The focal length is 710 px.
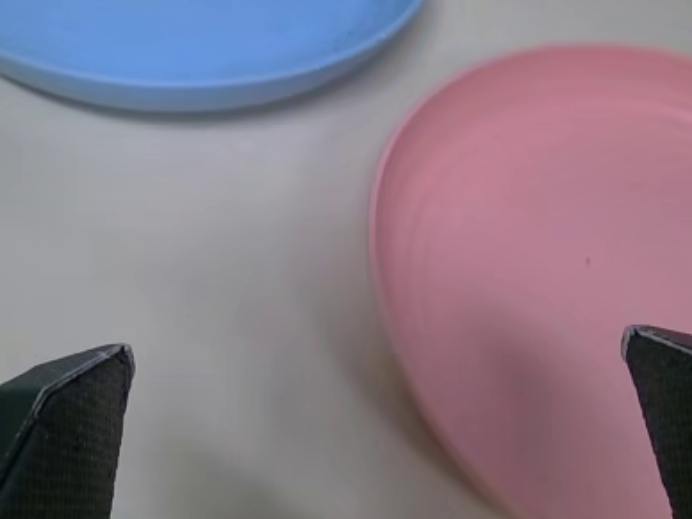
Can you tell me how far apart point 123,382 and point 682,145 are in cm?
23.1

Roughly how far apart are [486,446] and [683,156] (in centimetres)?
15.0

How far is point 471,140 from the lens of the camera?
225mm

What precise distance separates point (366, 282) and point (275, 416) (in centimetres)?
4.8

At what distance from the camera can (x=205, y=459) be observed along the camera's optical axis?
0.156 meters

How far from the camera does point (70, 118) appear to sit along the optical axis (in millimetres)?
217

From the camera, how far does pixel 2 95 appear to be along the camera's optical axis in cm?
22.0

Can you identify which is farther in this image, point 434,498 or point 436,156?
point 436,156

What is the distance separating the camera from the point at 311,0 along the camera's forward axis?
10.77 inches

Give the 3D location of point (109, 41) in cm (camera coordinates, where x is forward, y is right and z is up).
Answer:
(24.0, -7.9, 7.3)

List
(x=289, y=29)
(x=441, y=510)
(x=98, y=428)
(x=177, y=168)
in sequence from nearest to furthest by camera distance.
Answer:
(x=98, y=428) < (x=441, y=510) < (x=177, y=168) < (x=289, y=29)

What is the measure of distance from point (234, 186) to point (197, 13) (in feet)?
0.278

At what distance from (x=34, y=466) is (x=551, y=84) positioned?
0.728 feet

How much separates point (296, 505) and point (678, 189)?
172mm

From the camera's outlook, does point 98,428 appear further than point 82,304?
No

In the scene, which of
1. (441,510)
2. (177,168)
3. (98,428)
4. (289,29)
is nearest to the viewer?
(98,428)

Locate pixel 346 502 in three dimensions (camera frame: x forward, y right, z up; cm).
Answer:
(15.6, 0.0, -5.5)

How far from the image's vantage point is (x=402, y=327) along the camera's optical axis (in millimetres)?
184

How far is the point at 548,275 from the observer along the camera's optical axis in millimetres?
205

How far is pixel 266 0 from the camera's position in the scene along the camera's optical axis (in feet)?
0.884

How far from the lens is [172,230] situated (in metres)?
0.195

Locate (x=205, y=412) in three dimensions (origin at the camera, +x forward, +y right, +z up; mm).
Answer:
(163, -33, -36)

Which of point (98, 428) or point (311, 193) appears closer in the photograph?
point (98, 428)
